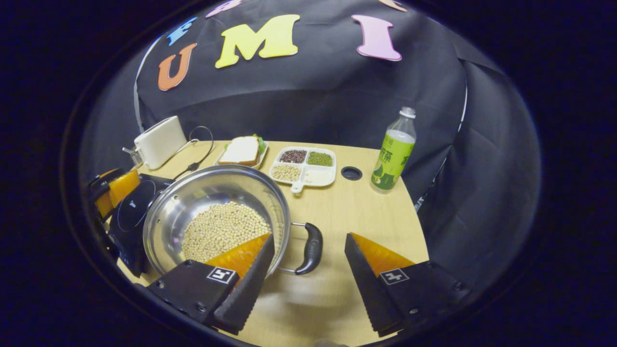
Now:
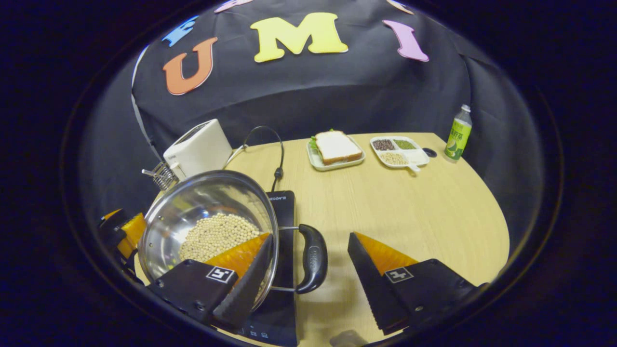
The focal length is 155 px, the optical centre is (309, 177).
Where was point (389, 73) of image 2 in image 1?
[339, 75]
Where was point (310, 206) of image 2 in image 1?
hidden
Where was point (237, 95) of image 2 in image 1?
[199, 96]
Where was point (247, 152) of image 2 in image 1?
[194, 145]
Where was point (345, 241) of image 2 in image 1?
[186, 229]
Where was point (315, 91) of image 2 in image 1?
[257, 95]
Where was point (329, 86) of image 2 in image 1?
[271, 90]
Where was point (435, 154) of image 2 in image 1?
[359, 176]
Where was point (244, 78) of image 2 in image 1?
[206, 82]
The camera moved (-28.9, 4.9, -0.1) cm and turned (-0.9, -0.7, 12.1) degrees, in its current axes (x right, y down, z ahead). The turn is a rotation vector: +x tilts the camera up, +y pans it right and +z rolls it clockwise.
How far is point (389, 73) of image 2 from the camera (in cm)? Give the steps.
Match in image 1: (339, 75)
Lens distortion: too large to triangulate
Depth ≈ 42.7 cm
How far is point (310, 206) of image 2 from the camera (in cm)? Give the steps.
Match in image 1: hidden, so can't triangulate
Depth ≈ 31.7 cm
